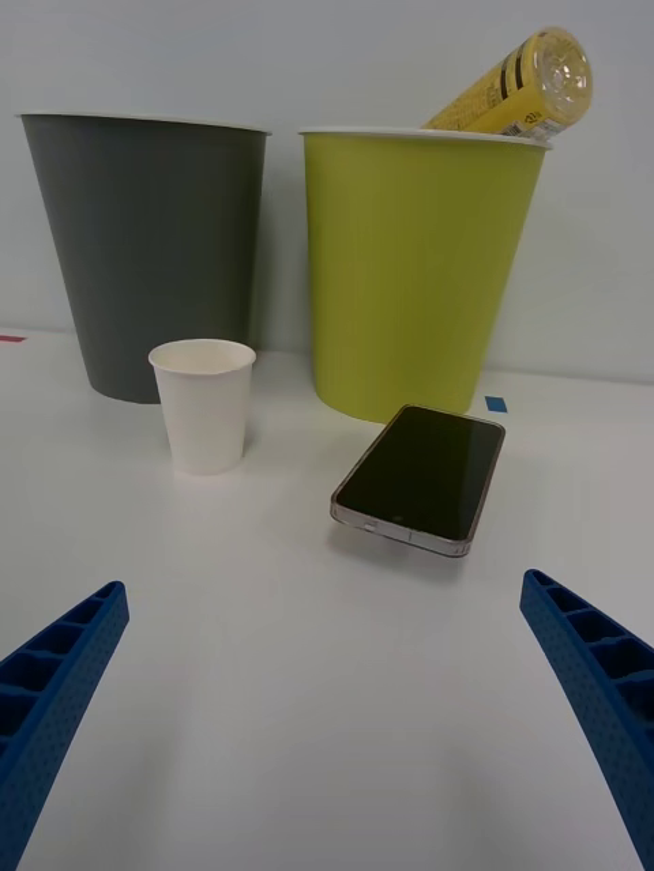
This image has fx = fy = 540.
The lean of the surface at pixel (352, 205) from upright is 10 degrees.
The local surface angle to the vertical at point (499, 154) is 10 degrees.
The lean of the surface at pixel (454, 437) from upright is 89 degrees.
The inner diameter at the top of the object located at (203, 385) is 0.06 meters.
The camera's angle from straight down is 63 degrees.
